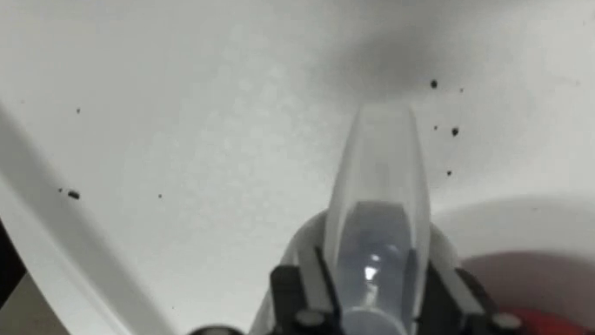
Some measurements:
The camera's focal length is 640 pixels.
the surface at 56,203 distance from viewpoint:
36.3 cm
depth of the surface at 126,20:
30.2 cm
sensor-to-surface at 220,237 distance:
36.6 cm
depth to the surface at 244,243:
36.5 cm
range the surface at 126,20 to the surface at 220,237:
13.2 cm
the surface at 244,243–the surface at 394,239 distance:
21.5 cm
